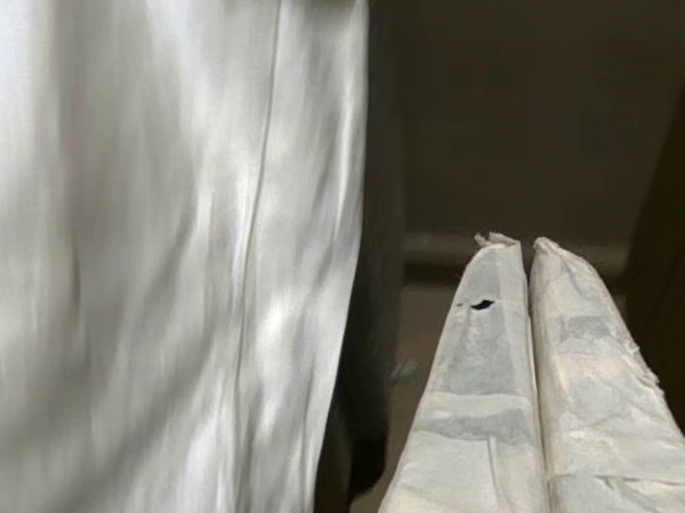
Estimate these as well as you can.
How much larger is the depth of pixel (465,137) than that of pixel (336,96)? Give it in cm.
51.7

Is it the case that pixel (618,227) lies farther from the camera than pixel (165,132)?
yes

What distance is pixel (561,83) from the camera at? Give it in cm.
72.5

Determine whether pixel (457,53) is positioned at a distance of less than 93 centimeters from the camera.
yes

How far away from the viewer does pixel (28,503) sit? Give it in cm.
21.4

